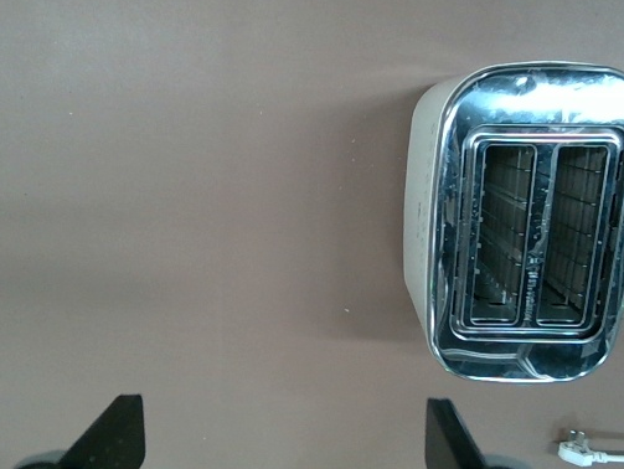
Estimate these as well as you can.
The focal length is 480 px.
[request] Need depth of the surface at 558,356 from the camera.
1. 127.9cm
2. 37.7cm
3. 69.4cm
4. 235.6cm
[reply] 2. 37.7cm
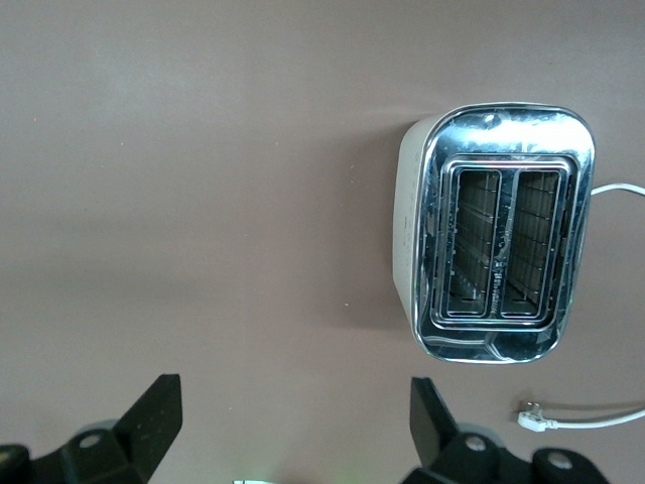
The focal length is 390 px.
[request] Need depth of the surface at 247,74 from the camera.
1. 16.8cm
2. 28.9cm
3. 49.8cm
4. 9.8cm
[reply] 3. 49.8cm
